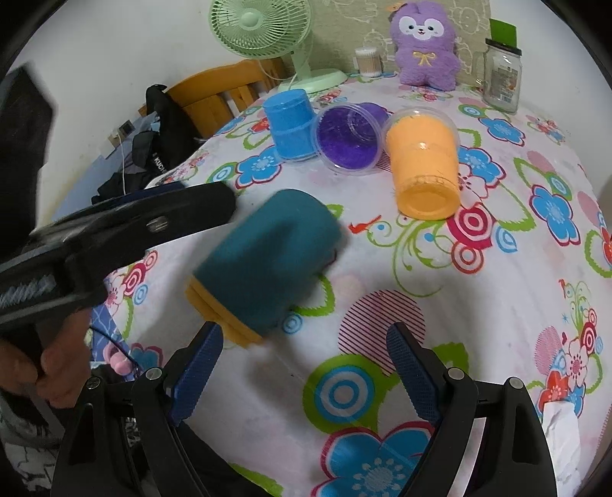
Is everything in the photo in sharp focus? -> No, some parts are blurry, such as the dark gripper part at the left edge.
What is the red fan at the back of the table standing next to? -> The fan is pale green, not red; it's near a purple plush toy.
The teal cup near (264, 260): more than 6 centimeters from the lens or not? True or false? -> True
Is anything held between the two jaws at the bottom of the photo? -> No, the two jaws at the bottom are open with nothing gripped between them.
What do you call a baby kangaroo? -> A joey
